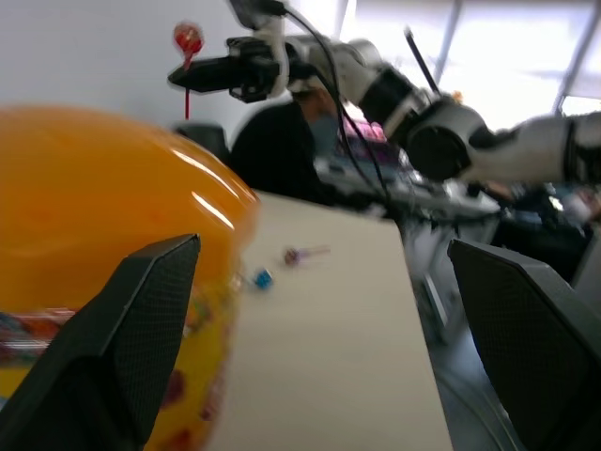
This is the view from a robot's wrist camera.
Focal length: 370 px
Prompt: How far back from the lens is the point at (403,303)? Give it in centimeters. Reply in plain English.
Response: About 50.1 cm.

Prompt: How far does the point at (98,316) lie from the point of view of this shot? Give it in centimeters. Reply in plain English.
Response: Estimated at 6.2 cm.

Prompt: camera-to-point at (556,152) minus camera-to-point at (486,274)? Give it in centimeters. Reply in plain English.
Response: 24.5 cm more distance.

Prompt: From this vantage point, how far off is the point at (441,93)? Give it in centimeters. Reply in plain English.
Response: Approximately 40.2 cm.

